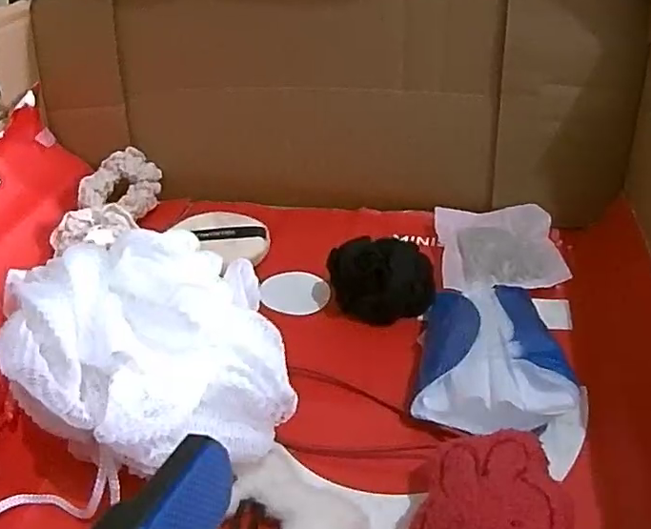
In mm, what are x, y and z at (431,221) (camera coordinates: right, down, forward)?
(55, -22, 301)

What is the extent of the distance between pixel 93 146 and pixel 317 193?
14.8cm

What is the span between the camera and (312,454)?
0.597 ft

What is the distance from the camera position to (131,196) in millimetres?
317

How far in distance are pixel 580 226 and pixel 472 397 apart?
0.492 ft

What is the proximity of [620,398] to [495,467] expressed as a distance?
72mm

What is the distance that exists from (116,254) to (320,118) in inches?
6.55

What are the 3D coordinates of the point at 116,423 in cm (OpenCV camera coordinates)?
(-5.1, 3.7, 13.0)

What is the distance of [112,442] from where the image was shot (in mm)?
133

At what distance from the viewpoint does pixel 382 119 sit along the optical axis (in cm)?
28.5

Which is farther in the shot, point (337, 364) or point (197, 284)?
point (337, 364)

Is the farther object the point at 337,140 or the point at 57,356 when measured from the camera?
the point at 337,140

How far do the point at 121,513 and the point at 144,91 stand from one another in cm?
27.5

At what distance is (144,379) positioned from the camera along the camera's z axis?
13.6 centimetres

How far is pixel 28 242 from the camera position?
0.294 meters

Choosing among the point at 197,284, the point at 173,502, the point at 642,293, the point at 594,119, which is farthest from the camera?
the point at 594,119

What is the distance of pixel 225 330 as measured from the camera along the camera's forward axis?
0.497 feet

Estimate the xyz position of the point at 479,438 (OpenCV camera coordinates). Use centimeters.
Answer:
(4.1, 4.9, 15.3)

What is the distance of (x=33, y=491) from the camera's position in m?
0.171

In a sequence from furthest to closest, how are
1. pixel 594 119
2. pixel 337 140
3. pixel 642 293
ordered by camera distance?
pixel 337 140 → pixel 594 119 → pixel 642 293

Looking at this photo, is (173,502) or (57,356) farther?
(57,356)

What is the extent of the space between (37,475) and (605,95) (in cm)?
28.6

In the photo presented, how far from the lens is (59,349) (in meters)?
0.129
